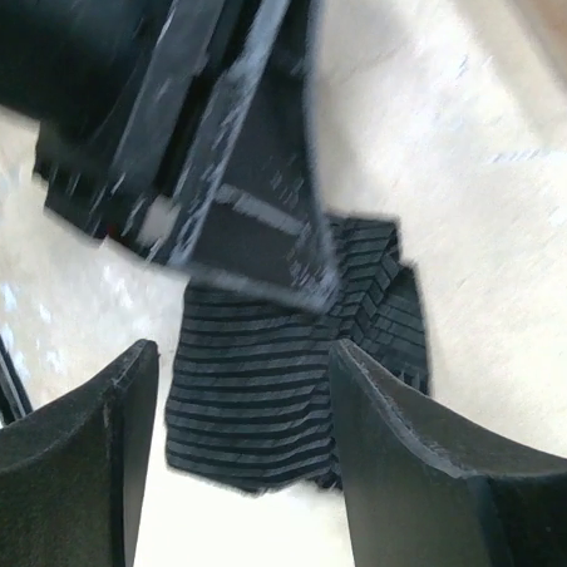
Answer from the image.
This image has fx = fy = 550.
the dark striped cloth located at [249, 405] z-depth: 8 in.
